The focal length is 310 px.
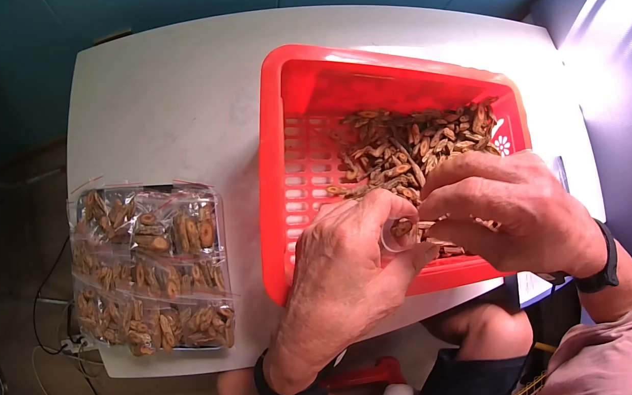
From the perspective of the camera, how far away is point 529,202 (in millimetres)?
139

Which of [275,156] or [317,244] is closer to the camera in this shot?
[317,244]

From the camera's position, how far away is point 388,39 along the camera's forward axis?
422 millimetres

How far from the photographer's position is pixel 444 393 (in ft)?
1.43

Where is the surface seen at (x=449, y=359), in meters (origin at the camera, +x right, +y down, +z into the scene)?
(0.225, 0.287, 0.455)

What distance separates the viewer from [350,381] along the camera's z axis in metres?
0.72

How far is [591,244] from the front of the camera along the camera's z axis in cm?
15.9

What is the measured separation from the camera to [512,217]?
14.5 centimetres

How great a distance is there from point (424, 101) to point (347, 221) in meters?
0.22

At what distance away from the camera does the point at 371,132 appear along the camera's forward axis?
376 mm

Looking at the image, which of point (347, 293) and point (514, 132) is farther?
point (514, 132)

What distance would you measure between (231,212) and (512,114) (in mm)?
353

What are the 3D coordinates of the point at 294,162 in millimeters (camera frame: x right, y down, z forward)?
(-27, -43, 382)

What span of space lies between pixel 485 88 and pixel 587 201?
0.43 metres

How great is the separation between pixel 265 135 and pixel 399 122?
7.89 inches

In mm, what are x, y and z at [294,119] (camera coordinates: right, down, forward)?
(-27, -98, 388)

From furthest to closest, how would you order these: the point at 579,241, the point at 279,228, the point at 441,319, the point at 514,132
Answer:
the point at 441,319, the point at 514,132, the point at 279,228, the point at 579,241

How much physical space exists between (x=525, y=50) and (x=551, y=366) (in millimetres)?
574

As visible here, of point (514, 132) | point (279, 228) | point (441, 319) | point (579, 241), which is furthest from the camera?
point (441, 319)

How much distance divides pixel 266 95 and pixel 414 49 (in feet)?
1.01

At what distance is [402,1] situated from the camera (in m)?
0.52

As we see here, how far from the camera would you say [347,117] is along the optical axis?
1.232 ft

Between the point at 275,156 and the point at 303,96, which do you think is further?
the point at 303,96
